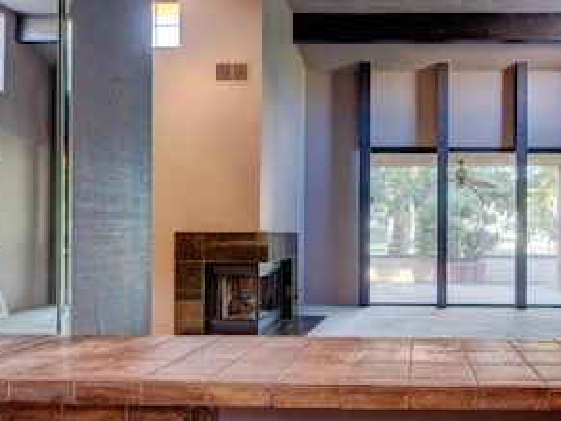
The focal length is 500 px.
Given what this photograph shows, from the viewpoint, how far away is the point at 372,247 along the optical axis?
7.31 metres

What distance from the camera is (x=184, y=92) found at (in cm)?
538

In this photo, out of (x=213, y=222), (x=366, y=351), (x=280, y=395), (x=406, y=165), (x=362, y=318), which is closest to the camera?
(x=280, y=395)

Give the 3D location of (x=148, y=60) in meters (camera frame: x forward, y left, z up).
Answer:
(2.25, 0.49, 0.60)

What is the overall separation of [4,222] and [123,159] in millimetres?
778

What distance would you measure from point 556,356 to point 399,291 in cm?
619

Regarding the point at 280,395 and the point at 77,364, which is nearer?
the point at 280,395

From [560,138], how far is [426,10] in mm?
2764

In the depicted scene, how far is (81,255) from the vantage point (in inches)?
71.1

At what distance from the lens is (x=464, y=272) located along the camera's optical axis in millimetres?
7067

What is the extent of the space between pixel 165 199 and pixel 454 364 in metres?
4.43

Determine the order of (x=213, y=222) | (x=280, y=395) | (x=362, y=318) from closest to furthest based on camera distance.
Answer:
(x=280, y=395), (x=213, y=222), (x=362, y=318)

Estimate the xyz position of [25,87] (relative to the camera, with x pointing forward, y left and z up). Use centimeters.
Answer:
(250, 103, 52)

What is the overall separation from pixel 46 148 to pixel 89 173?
294 mm

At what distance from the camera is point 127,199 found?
6.73ft

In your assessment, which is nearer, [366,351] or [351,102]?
[366,351]

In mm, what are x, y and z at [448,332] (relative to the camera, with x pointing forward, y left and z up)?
(5193, -1874, -1352)

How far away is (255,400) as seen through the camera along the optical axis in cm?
116

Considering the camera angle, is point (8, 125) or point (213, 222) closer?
point (8, 125)

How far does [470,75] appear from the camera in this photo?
7141mm

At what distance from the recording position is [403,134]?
7304 mm

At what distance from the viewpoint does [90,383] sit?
1.26 meters

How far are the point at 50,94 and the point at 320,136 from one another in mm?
5731
